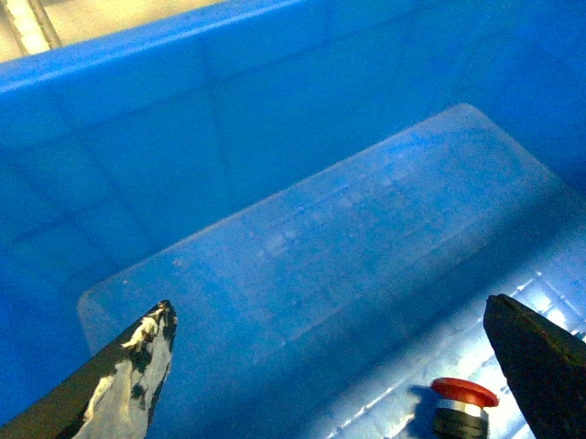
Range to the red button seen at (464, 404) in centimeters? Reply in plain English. Estimated at 22.7 centimetres.
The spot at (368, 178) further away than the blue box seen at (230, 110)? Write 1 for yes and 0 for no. 1
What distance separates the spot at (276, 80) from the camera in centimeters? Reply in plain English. Maybe 21.4 centimetres.
